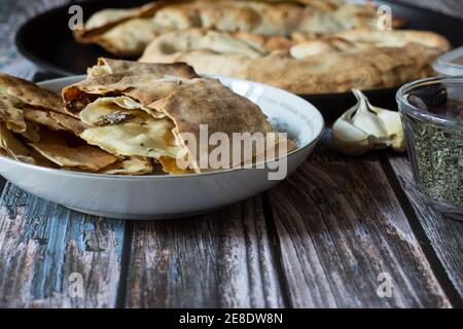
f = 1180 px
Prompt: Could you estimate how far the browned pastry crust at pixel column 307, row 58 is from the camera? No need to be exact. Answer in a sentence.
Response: I'd say 95 cm.

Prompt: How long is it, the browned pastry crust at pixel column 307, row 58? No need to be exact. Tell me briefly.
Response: Best guess, 24 cm.

